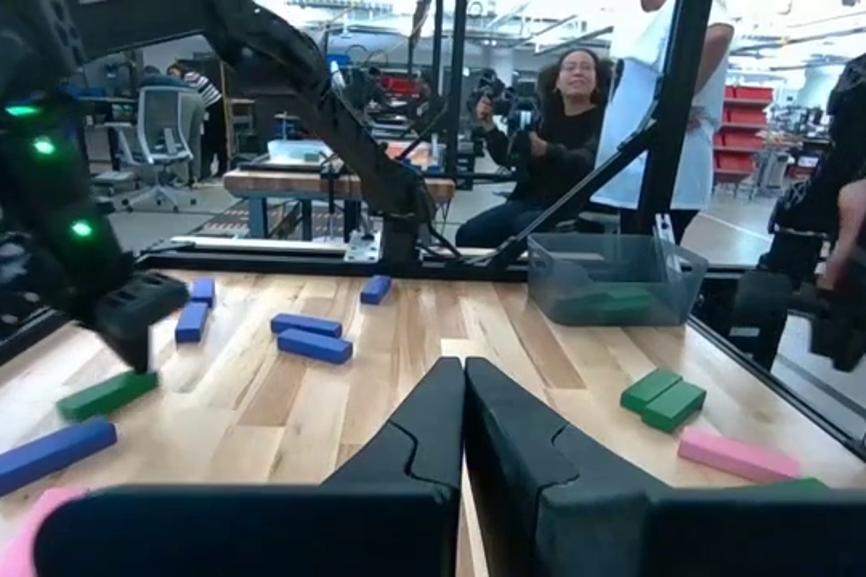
[request] If someone who confuses left with right were asked to point at the object on the right here, which would they point at, the small green wooden block at 656,383 or the purple block at 50,454?
[reply] the purple block
[request] If the purple block at 50,454 were pushed directly away from the centre of the photo, which way would it move in the image, right or left?
[reply] left
[request] From the camera's view, which side of the small green wooden block at 656,383, left or right, is farther from the gripper?
[reply] right
[request] Pushing the pink block at 756,464 from its left side in the image, would it travel toward the edge or the middle of the photo?
[reply] the edge
